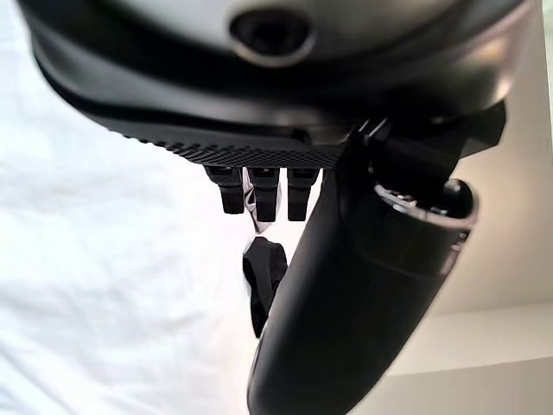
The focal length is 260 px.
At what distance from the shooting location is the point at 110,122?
0.200ft

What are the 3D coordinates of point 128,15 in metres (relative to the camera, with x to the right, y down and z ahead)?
(-0.026, -0.032, 0.041)

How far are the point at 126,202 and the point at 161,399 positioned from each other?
0.24 meters

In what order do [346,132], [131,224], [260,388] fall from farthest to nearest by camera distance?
[131,224] → [260,388] → [346,132]

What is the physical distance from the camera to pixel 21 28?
25.0 cm

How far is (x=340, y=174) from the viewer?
2.55 inches

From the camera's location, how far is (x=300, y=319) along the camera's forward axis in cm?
7.5

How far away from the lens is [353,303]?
0.219ft

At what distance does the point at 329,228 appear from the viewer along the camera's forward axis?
0.217 ft

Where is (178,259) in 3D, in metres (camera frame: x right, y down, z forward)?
(-0.129, 0.049, 0.304)

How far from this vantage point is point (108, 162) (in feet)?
0.91

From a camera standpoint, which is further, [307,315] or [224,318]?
[224,318]

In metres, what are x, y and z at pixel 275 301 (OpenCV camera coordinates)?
(-0.005, 0.028, 0.087)

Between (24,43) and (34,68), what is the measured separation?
2.7cm

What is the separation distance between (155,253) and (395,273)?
295 millimetres

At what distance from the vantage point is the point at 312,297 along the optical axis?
0.234 feet

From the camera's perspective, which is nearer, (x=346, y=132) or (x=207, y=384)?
(x=346, y=132)

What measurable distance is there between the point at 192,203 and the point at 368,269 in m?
0.28

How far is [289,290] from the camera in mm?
79

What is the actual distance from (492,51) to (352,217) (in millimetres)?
39

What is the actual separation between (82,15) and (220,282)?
0.31 metres

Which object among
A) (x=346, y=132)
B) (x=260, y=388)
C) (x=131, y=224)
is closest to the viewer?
(x=346, y=132)

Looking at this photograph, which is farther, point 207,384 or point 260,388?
point 207,384
